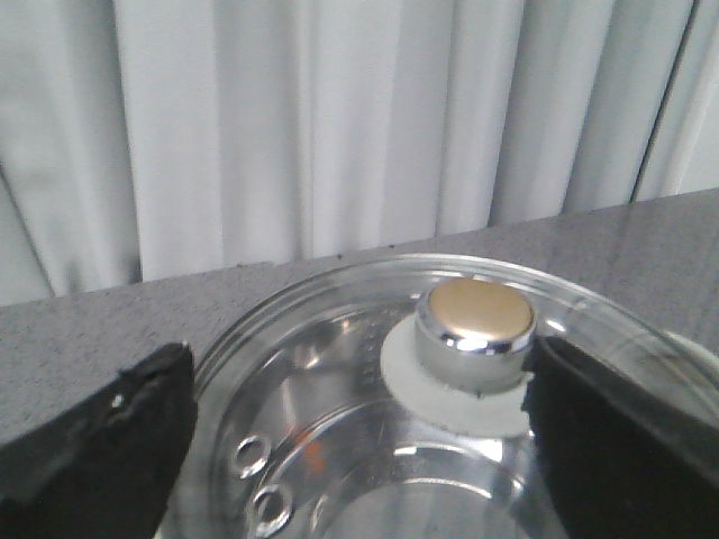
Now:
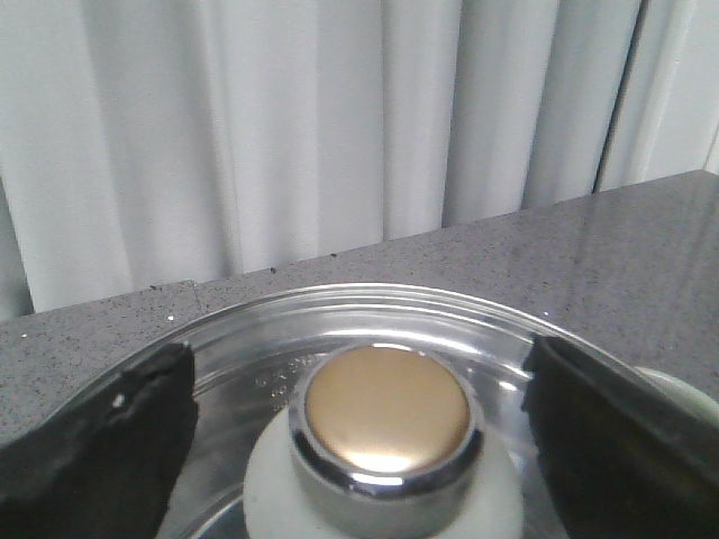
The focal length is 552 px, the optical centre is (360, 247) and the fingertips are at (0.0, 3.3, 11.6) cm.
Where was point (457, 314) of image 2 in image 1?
[510, 282]
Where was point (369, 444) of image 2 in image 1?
[469, 326]
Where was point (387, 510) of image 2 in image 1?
[479, 362]
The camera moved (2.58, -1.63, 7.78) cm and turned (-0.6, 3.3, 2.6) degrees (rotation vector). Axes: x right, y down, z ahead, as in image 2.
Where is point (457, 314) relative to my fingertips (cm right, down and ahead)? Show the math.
Match in image 1: (510, 282)
Lens distortion: small
Corrected for the turn = (510, 282) rotated by (0.6, -3.3, -2.6) degrees = (478, 270)
Disparity in y = 270 - 314 = -44 px
Pixels from centre = 270 - 247 = 23 px
Depth = (focal length * move down - pixels from centre * move ahead) / disparity = (552 * (-1.63) - 23 * 7.78) / (-44) = (-899.76 - 178.94) / (-44) = -1078.7 / (-44) = 24.5 cm
Right of the camera = (x - centre x) * depth / focal length = (457 - 360) * 24.5 / 552 = 4.3 cm
Down from the camera = (y - centre y) * depth / focal length = (314 - 247) * 24.5 / 552 = 3.0 cm
Offset = (right, down, depth) - fingertips = (4.3, 3.0, 24.5) - (0.0, 3.3, 11.6) = (4.3, -0.3, 12.9) cm
Between the fingers? no
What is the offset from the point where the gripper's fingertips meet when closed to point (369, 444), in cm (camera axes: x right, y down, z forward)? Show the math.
Match in image 1: (469, 326)
Lens distortion: small
Corrected for the turn = (469, 326) rotated by (0.6, -3.3, -2.6) degrees = (439, 315)
Disparity in y = 315 - 444 = -129 px
Pixels from centre = 315 - 247 = 68 px
Depth = (focal length * move down - pixels from centre * move ahead) / disparity = (552 * (-1.63) - 68 * 7.78) / (-129) = (-899.76 - 529.04) / (-129) = -1428.8 / (-129) = 11.1 cm
Right of the camera = (x - centre x) * depth / focal length = (369 - 360) * 11.1 / 552 = 0.2 cm
Down from the camera = (y - centre y) * depth / focal length = (444 - 247) * 11.1 / 552 = 4.0 cm
Offset = (right, down, depth) - fingertips = (0.2, 4.0, 11.1) - (0.0, 3.3, 11.6) = (0.2, 0.7, -0.5) cm
Between the fingers? yes
